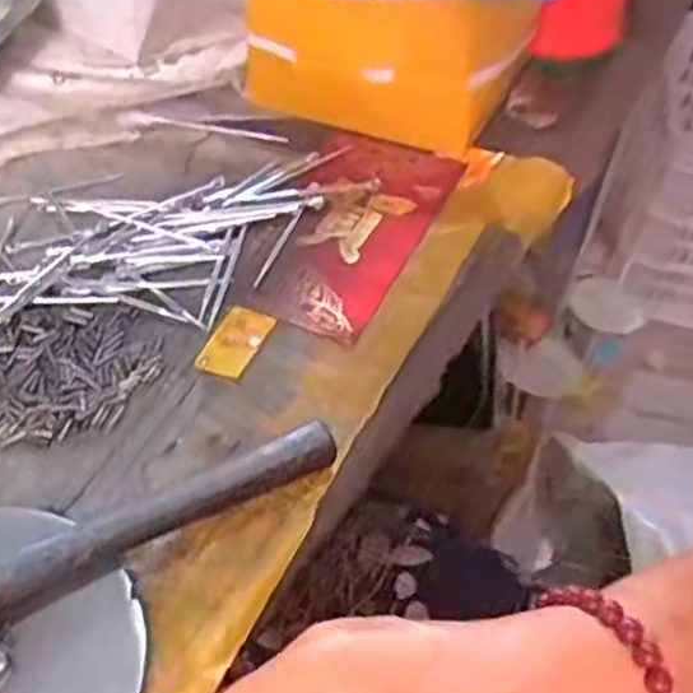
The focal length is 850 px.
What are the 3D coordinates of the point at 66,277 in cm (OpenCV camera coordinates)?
(-14.8, -3.7, 43.5)

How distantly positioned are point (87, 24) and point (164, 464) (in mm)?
398

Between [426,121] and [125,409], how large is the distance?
0.895ft

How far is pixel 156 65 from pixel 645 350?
92.0cm

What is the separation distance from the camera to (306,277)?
17.46 inches

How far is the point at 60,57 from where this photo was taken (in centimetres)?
59.3

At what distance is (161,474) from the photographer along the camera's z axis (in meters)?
0.361

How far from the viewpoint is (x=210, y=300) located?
0.433m

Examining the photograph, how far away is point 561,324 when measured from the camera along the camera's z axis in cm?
110.3

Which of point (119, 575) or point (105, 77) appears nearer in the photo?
point (119, 575)

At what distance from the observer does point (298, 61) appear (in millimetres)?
524

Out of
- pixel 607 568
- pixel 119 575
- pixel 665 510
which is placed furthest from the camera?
pixel 607 568

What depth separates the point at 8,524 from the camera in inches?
12.98

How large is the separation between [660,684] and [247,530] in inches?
6.10

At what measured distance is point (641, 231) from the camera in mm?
1274

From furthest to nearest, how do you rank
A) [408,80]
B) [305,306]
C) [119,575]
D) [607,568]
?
[607,568]
[408,80]
[305,306]
[119,575]

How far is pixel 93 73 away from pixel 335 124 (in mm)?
177

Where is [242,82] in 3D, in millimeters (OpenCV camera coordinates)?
(-70, -178, 561)

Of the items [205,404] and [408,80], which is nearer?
[205,404]

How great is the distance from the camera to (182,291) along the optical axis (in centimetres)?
43.6

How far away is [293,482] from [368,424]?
0.163 ft

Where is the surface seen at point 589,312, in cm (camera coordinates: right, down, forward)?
(29.2, -4.2, 107.0)

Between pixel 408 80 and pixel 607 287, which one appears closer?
pixel 408 80
